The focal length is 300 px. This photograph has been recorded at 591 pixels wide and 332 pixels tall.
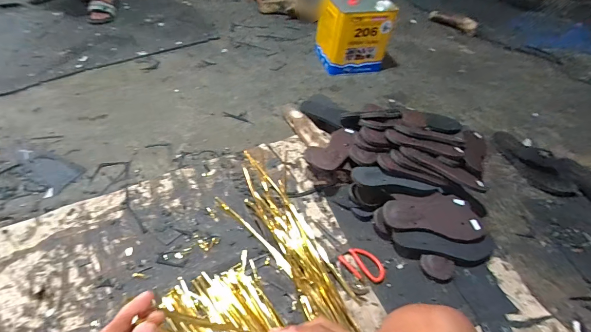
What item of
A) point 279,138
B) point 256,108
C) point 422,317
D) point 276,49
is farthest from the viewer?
point 276,49

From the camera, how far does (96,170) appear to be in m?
0.84

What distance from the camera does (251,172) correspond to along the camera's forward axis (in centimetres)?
89.9

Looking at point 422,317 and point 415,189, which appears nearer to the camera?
point 422,317

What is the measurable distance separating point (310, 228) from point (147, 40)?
3.832 feet

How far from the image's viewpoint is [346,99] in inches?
46.02

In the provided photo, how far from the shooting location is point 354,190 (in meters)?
0.82

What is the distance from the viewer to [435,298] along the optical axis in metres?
0.71

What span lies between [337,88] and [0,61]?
1330 millimetres

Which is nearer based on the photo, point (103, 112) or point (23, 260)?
point (23, 260)

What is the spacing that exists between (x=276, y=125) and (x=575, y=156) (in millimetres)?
1027

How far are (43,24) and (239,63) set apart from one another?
922mm

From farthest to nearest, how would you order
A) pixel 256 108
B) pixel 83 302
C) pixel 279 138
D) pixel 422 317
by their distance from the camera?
pixel 256 108 > pixel 279 138 > pixel 83 302 > pixel 422 317

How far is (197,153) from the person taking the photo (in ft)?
3.07

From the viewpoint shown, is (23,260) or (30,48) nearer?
(23,260)

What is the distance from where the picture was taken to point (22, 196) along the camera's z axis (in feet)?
2.49

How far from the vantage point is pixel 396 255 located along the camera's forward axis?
76.0 cm

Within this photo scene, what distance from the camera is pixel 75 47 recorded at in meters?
1.22

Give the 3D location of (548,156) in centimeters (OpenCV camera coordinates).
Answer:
(75.0, -3.0, 96.4)

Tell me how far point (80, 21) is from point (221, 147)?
105.3 cm

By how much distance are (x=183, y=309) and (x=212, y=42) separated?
1.18 meters

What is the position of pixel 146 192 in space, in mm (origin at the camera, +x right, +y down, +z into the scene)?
(-413, 72, 810)

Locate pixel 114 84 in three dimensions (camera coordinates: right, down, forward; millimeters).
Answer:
(-693, -310, 1111)
